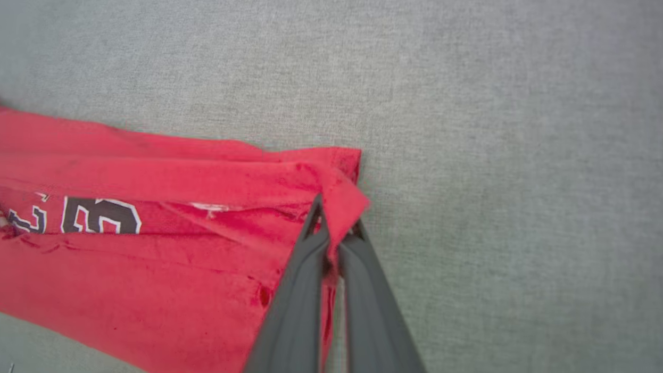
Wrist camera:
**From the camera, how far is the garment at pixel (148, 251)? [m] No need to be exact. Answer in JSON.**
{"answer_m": 0.17}

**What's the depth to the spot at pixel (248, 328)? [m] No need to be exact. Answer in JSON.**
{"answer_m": 0.15}

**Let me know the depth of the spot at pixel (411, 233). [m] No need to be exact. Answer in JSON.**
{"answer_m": 0.14}

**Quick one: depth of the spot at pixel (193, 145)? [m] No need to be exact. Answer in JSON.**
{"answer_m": 0.17}

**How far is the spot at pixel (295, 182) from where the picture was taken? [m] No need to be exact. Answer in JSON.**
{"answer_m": 0.15}

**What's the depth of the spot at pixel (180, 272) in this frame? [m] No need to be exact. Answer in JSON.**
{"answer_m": 0.16}

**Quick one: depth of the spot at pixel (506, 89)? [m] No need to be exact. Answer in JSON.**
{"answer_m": 0.14}

